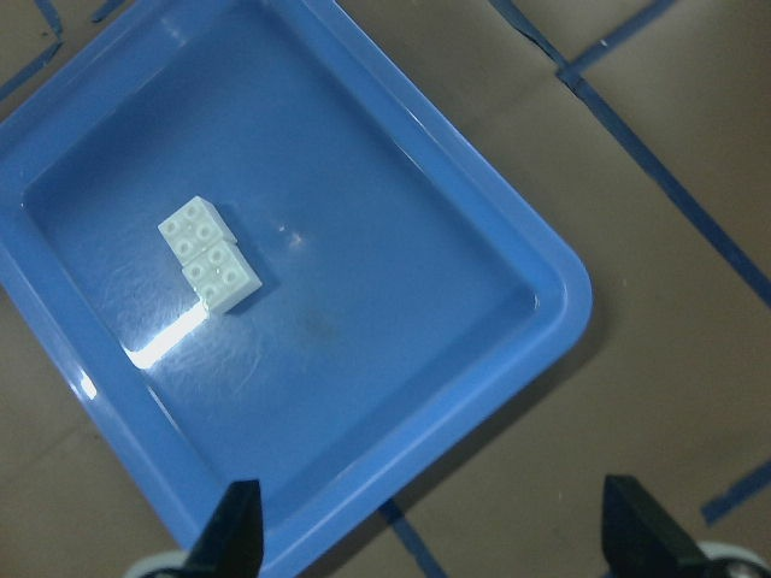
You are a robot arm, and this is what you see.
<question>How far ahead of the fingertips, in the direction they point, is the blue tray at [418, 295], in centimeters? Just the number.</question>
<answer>17.4</answer>
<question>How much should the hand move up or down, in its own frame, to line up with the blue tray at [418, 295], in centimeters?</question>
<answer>up 3.9</answer>
